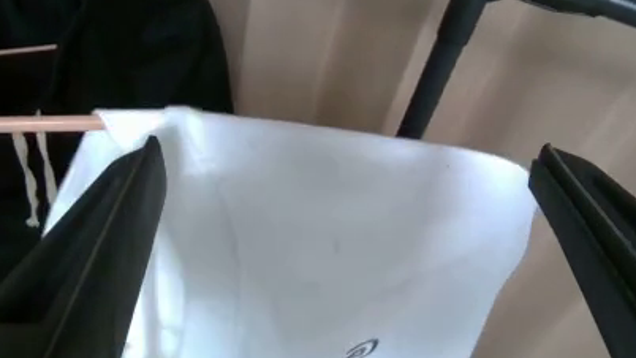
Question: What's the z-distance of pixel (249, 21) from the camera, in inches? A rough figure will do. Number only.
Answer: 26

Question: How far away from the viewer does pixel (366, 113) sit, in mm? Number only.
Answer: 722

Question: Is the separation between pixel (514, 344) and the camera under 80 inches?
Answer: Yep

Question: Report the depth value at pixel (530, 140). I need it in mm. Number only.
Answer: 704

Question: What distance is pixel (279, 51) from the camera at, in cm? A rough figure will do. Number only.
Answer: 70

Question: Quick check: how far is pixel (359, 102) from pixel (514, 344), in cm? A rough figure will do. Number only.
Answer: 59

